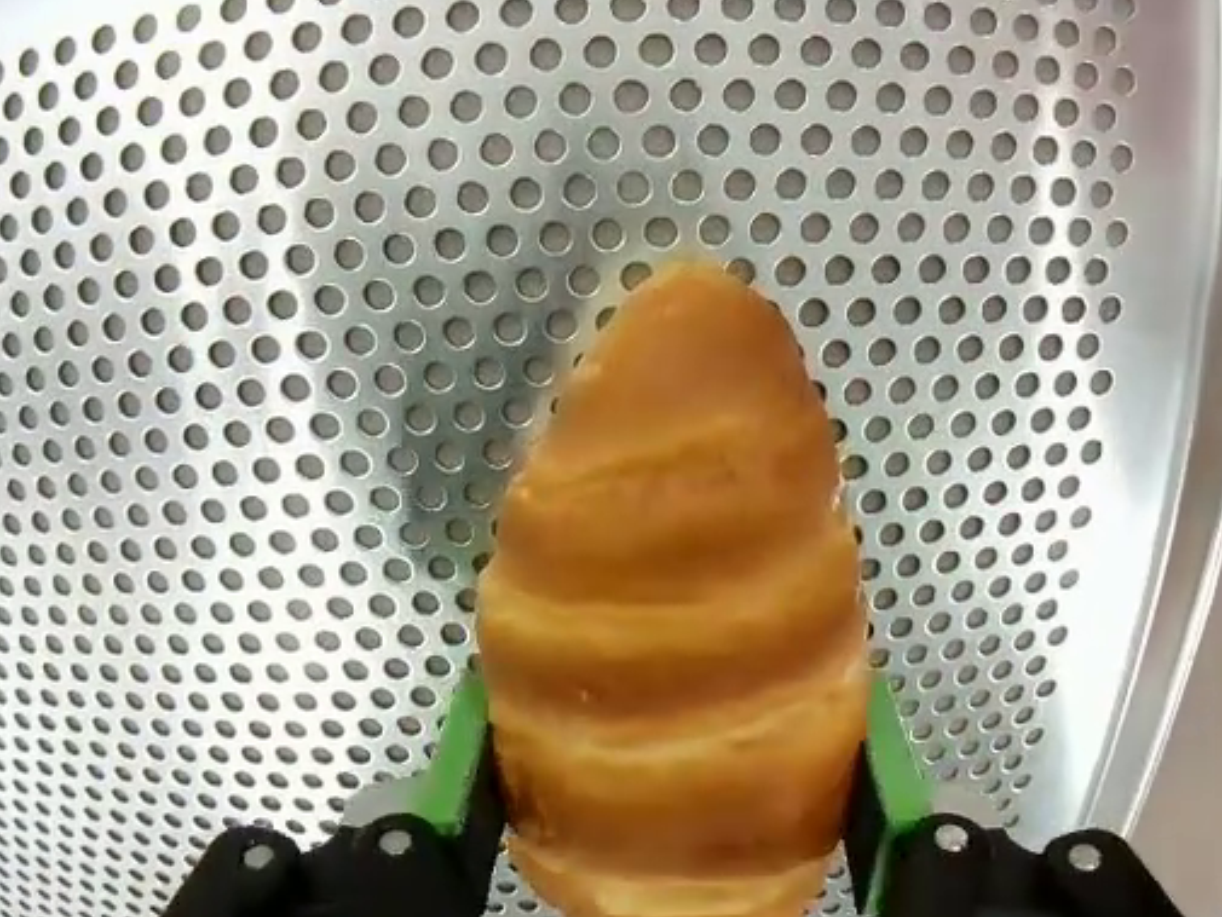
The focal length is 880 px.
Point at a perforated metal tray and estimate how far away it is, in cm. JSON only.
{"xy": [289, 172], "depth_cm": 12.4}
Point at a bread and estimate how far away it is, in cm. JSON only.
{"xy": [676, 618], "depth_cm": 10.9}
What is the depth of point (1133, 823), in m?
0.19
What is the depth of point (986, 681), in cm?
17.3
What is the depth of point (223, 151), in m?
0.12
